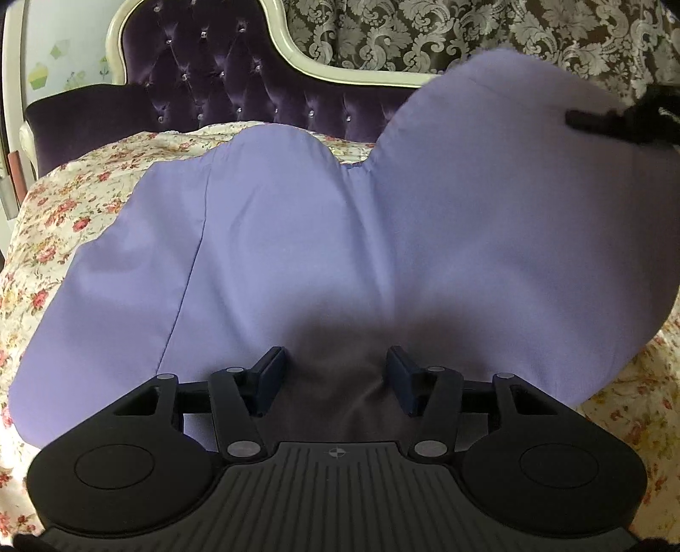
Q: Estimate how far from the lens the purple tufted headboard near x=204, y=85 is. Give it in centimeters.
A: 64.8cm
Q: Estimate how far from the lens the floral bedspread near x=72, y=204 is. Give it in centimeters.
A: 29.3cm
Q: Estimate how far from the lens the patterned curtain near x=488, y=38 is. Give it in centimeters.
A: 47.9cm
Q: Estimate how far from the lens the spot at x=215, y=51 is. Give it in centimeters.
A: 60.1cm
